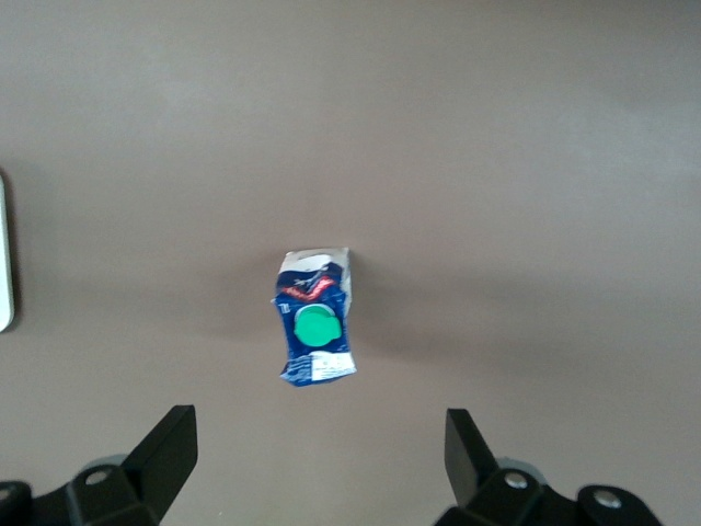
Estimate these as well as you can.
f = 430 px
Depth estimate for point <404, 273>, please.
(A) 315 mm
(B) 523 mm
B
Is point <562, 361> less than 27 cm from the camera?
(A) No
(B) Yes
A
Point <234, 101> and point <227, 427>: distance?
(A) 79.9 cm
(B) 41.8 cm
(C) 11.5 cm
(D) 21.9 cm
B
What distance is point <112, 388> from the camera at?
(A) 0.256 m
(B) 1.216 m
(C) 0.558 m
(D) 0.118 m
C
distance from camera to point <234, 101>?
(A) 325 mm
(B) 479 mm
B
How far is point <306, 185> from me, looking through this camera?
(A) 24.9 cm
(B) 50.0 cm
B
